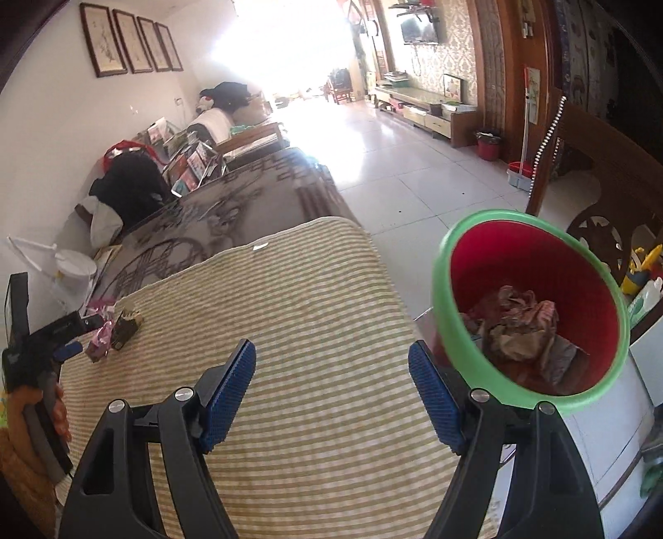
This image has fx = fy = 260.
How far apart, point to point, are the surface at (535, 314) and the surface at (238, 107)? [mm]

3508 mm

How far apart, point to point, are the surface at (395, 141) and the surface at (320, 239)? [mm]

2456 mm

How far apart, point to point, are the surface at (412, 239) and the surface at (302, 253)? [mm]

1136 mm

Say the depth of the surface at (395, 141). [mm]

2293 mm

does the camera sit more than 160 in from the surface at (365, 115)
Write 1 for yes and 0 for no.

0

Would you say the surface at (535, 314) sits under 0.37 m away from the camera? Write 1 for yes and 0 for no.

1

